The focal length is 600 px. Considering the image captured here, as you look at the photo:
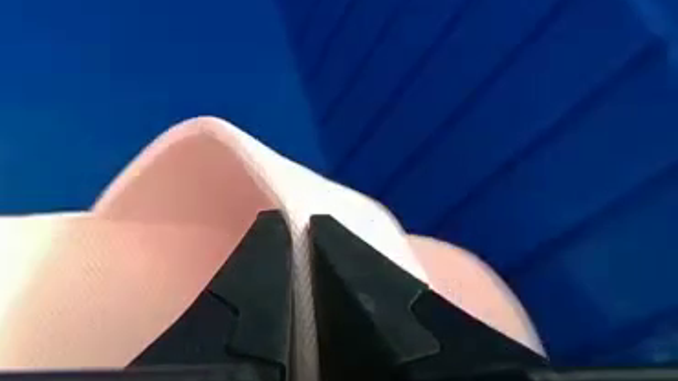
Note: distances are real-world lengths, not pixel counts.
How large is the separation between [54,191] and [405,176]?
165mm

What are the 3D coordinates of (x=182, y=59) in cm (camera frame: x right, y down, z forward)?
(-9.3, -7.7, 34.2)

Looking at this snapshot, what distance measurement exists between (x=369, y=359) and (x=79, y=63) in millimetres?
295

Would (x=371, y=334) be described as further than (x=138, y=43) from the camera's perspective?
No

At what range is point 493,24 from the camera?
0.762 feet

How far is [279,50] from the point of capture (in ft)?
1.226

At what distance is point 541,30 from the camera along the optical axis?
0.215m

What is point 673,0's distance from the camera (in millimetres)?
179

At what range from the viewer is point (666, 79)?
17.9 cm

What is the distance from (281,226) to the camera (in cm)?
10.0

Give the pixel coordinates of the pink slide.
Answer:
(37, 304)

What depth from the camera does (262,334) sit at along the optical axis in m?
0.065

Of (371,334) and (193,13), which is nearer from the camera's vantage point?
(371,334)

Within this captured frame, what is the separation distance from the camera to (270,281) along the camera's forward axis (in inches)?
3.08

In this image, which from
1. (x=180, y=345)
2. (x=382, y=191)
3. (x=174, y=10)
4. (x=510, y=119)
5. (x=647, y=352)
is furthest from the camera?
(x=174, y=10)

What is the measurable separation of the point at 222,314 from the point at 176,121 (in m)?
0.265

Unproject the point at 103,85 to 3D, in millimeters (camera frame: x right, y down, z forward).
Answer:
(-129, -57, 312)
